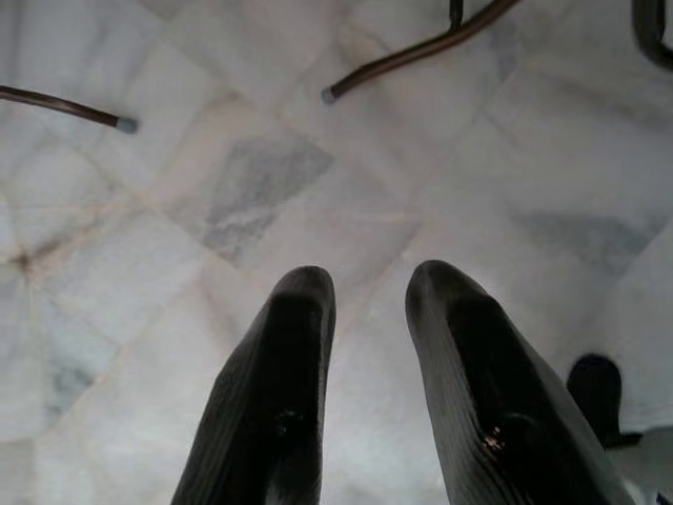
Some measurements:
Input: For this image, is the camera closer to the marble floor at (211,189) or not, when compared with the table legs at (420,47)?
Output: No
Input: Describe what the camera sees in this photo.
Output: The camera looks down at a pale marble floor with grey patches and faint tan lines. Two dark, ridged gripper fingers reach in from the bottom, and brown metal legs with grey tips come in from the top and left. A dark rounded object, possibly the front of a shoe, is near the lower right.
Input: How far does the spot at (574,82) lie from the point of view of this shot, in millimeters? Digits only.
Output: 744
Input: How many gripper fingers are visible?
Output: Two gripper fingers.
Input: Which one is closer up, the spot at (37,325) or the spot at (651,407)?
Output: spot at (651,407)
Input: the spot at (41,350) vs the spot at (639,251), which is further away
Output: spot at (41,350)
